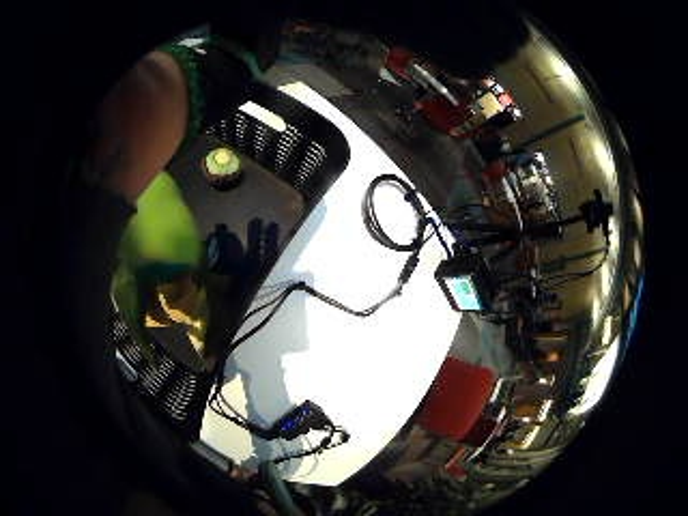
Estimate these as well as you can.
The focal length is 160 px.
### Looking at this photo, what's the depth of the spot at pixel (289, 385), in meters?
0.192

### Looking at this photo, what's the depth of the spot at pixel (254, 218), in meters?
0.215

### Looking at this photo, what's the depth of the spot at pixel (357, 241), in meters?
0.285

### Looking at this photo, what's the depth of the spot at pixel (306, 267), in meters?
0.240

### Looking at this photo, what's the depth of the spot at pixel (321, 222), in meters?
0.262

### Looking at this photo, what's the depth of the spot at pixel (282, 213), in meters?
0.233

